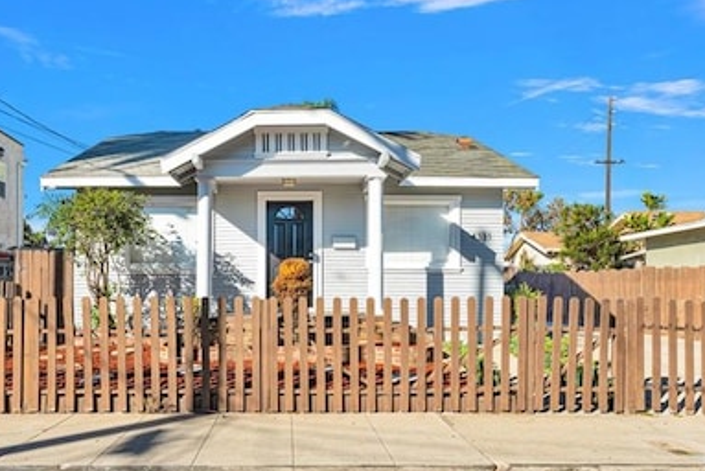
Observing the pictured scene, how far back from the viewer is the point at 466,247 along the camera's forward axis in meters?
14.2

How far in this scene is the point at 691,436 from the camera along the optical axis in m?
6.44

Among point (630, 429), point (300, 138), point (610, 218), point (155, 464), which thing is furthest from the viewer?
point (610, 218)

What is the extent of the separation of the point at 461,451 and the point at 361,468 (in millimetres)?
994

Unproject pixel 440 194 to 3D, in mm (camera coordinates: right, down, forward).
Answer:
(1855, -865, 14241)

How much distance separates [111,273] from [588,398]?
951cm

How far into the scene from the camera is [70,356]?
637 cm

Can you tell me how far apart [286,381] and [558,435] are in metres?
2.77

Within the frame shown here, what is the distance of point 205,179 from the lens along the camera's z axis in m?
11.8

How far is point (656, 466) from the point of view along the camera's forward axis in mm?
5441

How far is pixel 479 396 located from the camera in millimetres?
7223

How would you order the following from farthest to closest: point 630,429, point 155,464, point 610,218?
point 610,218 > point 630,429 > point 155,464

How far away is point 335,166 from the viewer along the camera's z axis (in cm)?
1196

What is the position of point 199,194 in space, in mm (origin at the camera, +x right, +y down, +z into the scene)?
(-2825, -757, 11942)

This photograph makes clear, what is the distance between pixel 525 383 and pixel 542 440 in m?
1.15

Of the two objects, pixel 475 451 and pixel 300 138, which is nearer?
pixel 475 451

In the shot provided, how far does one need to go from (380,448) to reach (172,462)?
1.79 meters

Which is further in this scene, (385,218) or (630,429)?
(385,218)

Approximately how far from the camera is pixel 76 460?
5.08 meters

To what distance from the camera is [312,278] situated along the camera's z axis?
13.2m

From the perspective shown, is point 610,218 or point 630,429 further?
point 610,218

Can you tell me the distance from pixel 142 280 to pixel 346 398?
7.53 meters

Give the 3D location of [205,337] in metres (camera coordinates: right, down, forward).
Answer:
(-1.61, 1.12, 6.99)
